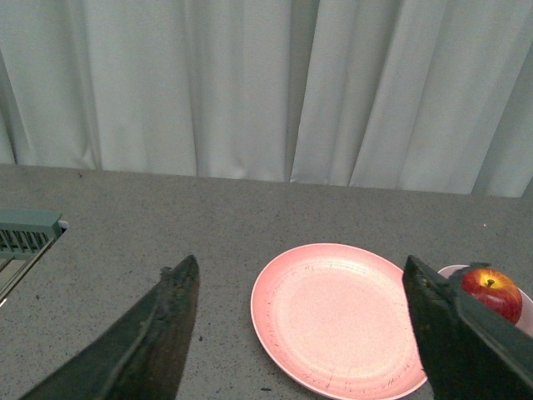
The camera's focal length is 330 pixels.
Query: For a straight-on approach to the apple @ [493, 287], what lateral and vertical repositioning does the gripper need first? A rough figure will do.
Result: right: 0.25 m / down: 0.21 m
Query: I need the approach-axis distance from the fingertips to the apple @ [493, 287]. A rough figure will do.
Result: 0.20 m
